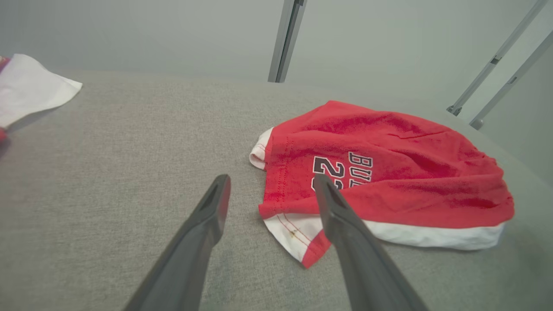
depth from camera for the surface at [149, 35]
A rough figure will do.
0.53 m.
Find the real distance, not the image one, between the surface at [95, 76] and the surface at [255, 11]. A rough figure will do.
0.44 m.
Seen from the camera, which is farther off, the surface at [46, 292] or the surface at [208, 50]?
The surface at [208, 50].
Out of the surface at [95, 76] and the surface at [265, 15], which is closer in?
The surface at [95, 76].
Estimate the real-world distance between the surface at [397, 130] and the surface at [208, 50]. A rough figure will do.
0.56 m.
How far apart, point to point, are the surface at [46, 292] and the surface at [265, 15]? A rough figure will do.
0.68 m.
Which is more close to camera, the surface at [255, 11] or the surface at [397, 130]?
The surface at [397, 130].
